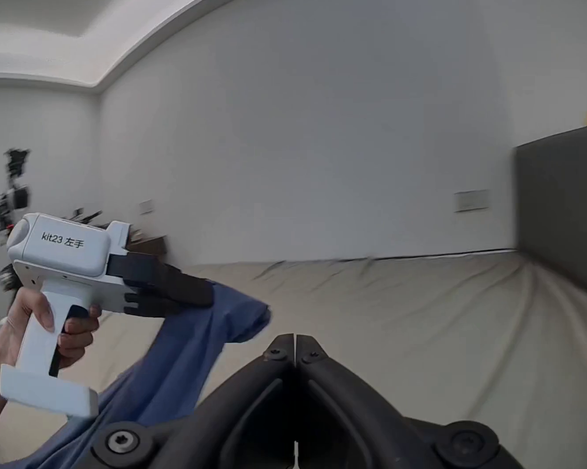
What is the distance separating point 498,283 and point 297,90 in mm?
1312

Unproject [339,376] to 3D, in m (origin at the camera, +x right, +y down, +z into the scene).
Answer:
(0.015, 0.047, 0.074)

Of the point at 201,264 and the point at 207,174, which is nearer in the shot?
the point at 207,174

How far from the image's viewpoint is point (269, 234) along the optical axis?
4.768 feet

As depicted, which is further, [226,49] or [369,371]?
[226,49]

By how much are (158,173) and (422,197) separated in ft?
5.799

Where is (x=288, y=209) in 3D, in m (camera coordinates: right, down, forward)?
(-0.029, -0.139, 1.381)

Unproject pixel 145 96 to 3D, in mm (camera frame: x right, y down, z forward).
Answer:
(-1222, -1128, 1631)

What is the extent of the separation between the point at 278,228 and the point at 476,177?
109.4 centimetres

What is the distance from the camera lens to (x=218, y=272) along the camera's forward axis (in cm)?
141.4

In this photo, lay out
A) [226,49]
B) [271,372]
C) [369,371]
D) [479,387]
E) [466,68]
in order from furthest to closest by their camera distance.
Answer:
[226,49] > [466,68] > [369,371] > [479,387] > [271,372]

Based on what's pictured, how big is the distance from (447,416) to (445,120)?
121.0 centimetres

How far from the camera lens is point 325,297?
891mm

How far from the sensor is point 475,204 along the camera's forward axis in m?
1.019

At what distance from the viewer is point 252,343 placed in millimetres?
651

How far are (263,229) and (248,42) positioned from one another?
1202 mm

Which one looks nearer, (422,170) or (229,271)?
(422,170)

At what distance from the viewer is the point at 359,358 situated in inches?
20.42

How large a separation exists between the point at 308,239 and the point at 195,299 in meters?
1.141

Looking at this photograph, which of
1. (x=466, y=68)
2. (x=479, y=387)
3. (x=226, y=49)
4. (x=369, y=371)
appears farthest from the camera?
(x=226, y=49)

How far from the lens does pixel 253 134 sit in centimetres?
137.0

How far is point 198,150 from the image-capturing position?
1.525m

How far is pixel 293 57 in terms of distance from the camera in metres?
1.192
